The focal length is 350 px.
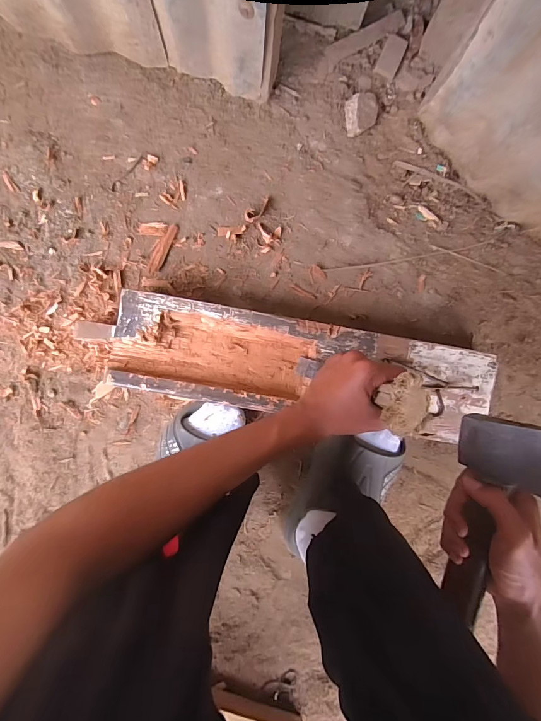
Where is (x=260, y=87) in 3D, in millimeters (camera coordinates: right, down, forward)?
(-13, -366, 470)

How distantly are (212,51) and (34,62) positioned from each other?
0.830 ft

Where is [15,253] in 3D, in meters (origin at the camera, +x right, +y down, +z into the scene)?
(-0.371, -0.155, 0.510)

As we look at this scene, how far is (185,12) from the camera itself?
388 mm

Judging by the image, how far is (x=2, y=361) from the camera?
1.725 ft

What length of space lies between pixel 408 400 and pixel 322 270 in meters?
0.267

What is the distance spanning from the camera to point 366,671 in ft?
1.237

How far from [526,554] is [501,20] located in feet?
1.694

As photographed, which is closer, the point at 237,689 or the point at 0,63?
the point at 0,63

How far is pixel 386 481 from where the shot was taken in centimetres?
48.7

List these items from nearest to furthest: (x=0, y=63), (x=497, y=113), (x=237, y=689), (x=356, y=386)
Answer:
(x=356, y=386), (x=497, y=113), (x=0, y=63), (x=237, y=689)

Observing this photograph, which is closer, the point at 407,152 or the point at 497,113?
the point at 497,113

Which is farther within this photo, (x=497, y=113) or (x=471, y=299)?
(x=471, y=299)

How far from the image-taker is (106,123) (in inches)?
19.57

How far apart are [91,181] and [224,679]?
31.39 inches

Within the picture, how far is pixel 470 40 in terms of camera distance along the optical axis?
39.5 cm

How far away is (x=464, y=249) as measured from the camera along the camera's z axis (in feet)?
1.843

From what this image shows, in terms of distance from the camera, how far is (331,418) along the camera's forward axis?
14.74 inches

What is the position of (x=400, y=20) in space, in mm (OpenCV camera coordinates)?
(186, -485, 501)

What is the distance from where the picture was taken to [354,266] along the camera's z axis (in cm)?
53.8

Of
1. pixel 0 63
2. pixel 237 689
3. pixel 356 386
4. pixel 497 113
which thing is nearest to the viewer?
pixel 356 386

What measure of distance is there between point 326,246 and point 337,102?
21.2 centimetres

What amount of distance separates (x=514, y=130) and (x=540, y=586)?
1.651ft
